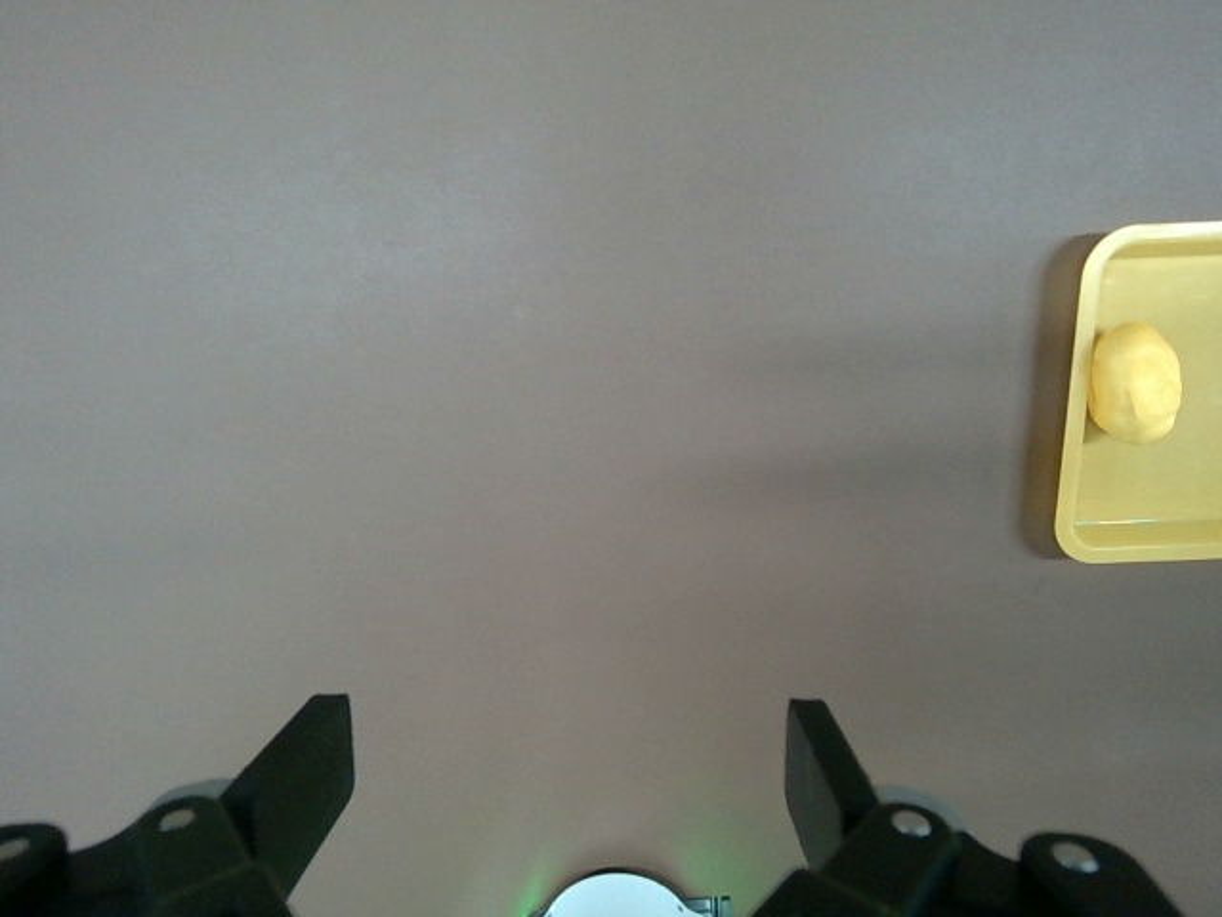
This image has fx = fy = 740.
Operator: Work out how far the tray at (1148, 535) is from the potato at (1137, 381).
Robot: 14.4 cm.
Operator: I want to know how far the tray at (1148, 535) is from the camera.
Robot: 60.3 cm.
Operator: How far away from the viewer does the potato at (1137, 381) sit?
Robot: 54.3 cm.
